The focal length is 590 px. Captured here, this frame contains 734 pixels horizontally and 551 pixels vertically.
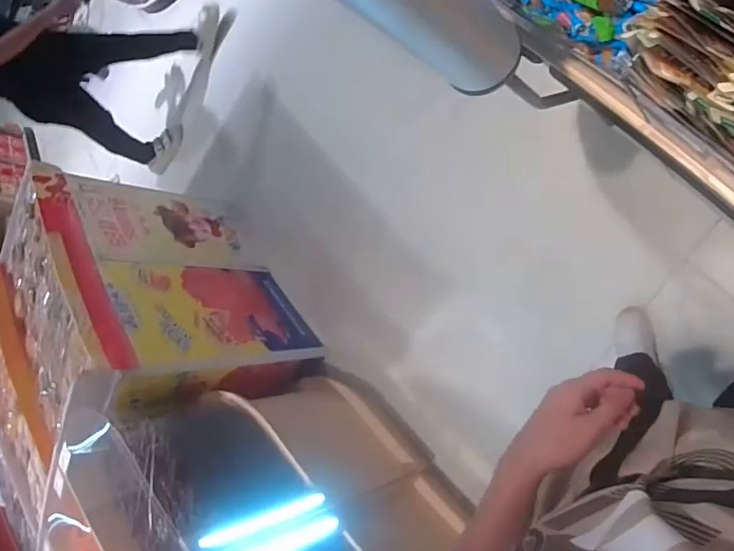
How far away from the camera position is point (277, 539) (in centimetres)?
117.2

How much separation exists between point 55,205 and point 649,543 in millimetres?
1870

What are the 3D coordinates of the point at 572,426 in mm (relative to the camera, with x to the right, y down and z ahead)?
(178, 139, 489)

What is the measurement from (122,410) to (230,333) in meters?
0.466

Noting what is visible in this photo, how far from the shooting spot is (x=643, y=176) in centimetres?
138.3

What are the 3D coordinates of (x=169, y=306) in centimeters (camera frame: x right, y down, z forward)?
(-60.4, 9.9, 169.3)

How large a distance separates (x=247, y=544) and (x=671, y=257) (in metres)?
1.248

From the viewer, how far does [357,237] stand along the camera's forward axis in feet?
6.580

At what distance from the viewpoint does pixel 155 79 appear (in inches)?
117.39

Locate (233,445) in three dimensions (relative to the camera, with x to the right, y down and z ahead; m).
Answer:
(-0.360, 0.424, 1.429)

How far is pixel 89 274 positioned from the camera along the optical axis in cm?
155.5

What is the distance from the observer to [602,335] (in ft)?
4.729

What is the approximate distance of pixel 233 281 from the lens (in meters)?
2.065

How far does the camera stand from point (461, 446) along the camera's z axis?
1730 mm

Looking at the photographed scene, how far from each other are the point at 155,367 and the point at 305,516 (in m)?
0.544

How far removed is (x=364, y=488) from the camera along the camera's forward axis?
1.576 metres
